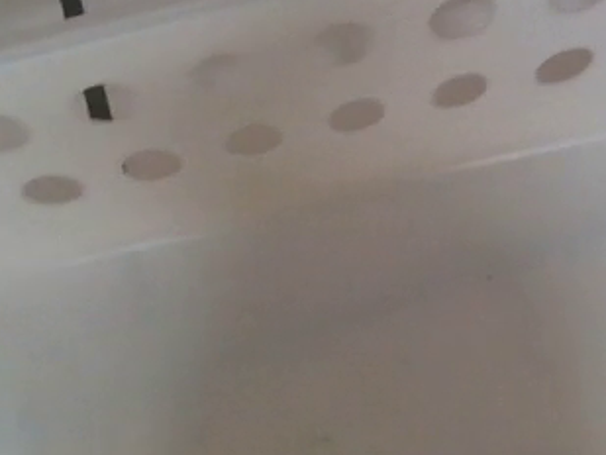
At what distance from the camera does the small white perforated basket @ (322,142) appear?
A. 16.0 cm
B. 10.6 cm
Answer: B
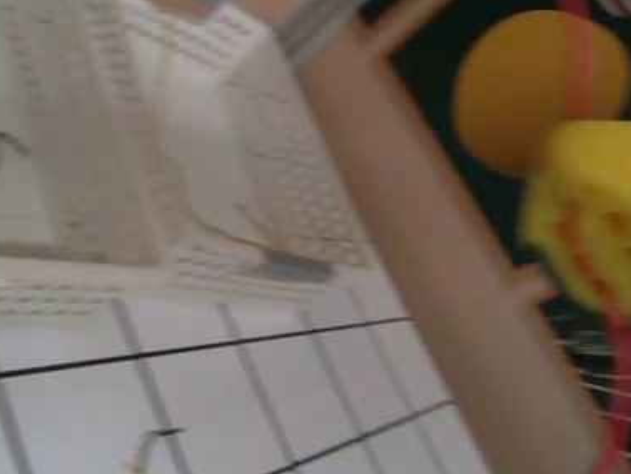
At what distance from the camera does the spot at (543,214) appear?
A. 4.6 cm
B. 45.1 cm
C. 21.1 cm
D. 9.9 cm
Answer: C
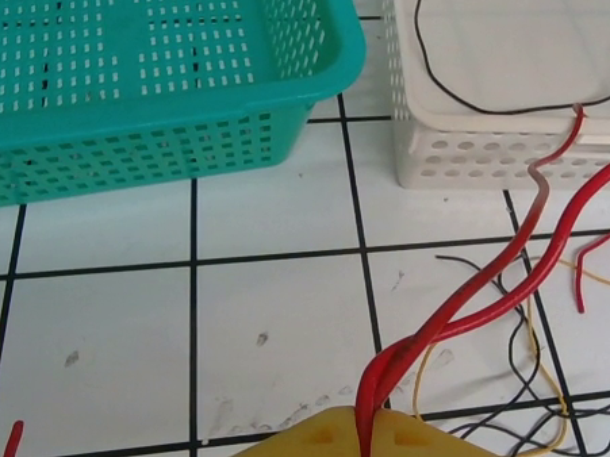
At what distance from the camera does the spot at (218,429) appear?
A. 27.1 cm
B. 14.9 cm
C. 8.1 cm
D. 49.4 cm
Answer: A
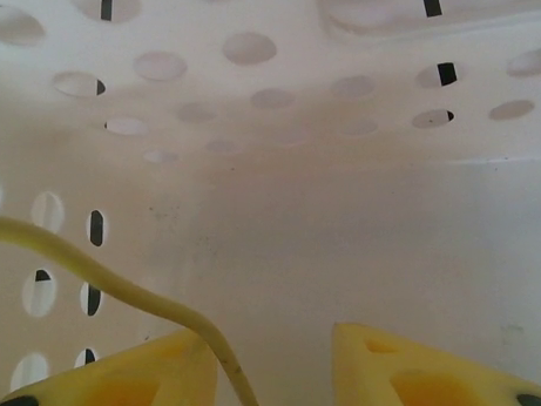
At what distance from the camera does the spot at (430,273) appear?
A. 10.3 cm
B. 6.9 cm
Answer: A
